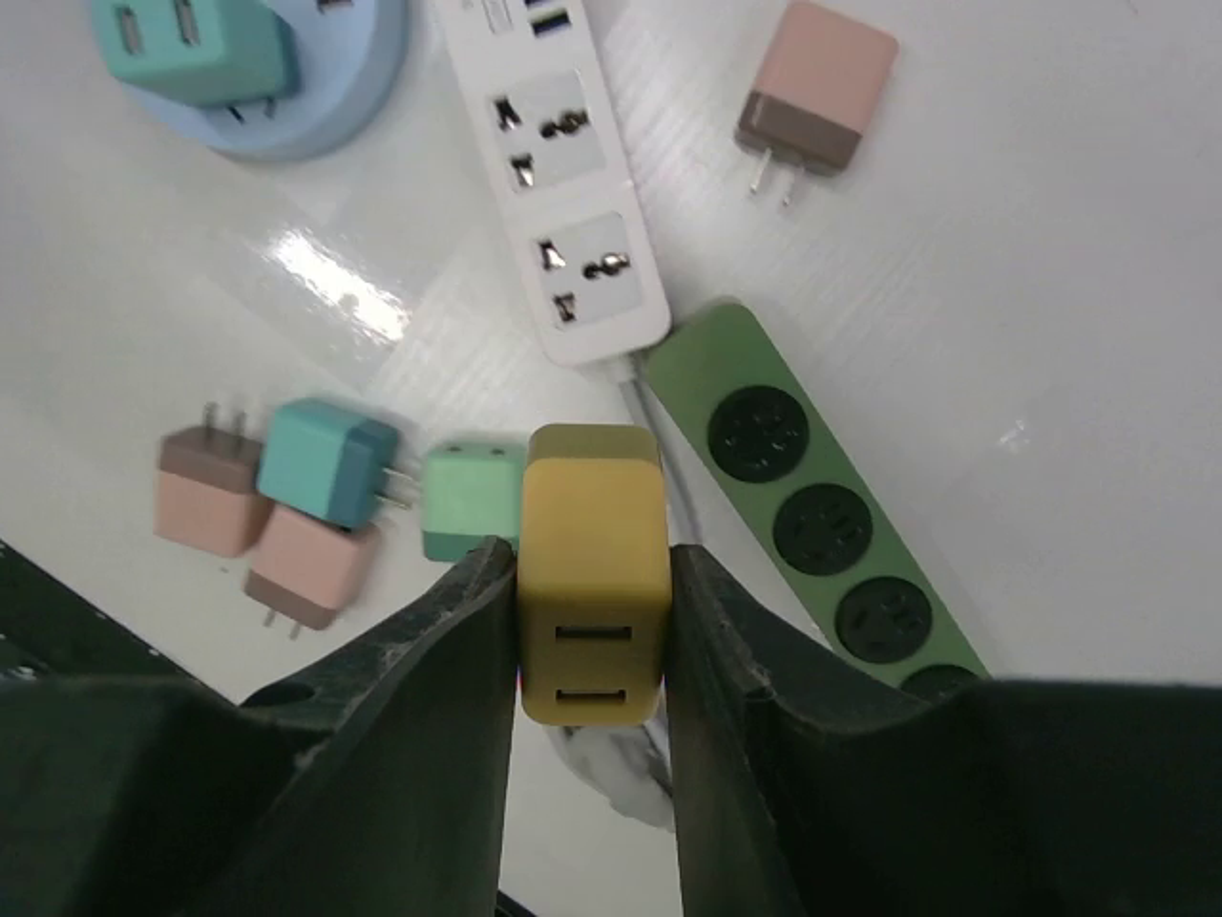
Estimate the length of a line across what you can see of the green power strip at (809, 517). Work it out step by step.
True size ≈ 4.5 cm
Edge pixels: (764, 549), (862, 480)
Size in the image = sqrt((862 - 764)^2 + (549 - 480)^2) = 120 px
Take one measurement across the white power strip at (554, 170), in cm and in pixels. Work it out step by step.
True size ≈ 4.7 cm
Edge pixels: (494, 188), (624, 151)
Size in the image = sqrt((624 - 494)^2 + (188 - 151)^2) = 135 px
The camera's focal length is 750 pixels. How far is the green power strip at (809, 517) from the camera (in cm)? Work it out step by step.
Depth = focal length * true size / size in the image = 750 * 4.5 / 120 = 28.1 cm
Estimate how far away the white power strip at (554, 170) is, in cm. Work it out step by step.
Depth = focal length * true size / size in the image = 750 * 4.7 / 135 = 26.1 cm
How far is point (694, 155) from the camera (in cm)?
27.9
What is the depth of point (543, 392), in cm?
30.7
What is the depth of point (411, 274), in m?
0.299
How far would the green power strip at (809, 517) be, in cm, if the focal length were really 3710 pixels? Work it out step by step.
Depth = focal length * true size / size in the image = 3710 * 4.5 / 120 = 139.1 cm
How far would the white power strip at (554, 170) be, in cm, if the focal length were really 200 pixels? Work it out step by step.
Depth = focal length * true size / size in the image = 200 * 4.7 / 135 = 7.0 cm
